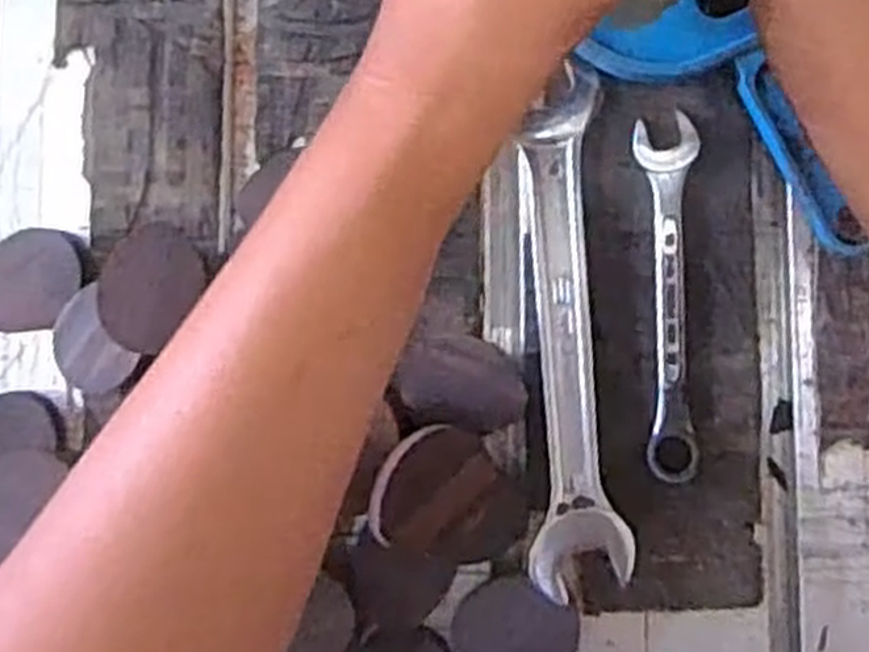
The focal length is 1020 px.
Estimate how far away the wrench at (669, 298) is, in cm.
37.3
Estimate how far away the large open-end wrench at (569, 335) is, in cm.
37.0
